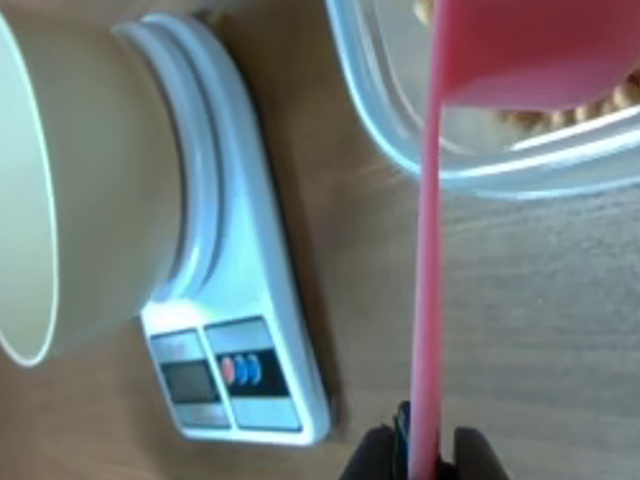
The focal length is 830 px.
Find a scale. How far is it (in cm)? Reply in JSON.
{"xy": [223, 330], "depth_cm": 40.2}
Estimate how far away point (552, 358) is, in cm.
26.9
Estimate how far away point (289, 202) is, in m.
0.380
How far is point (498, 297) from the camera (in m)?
0.285
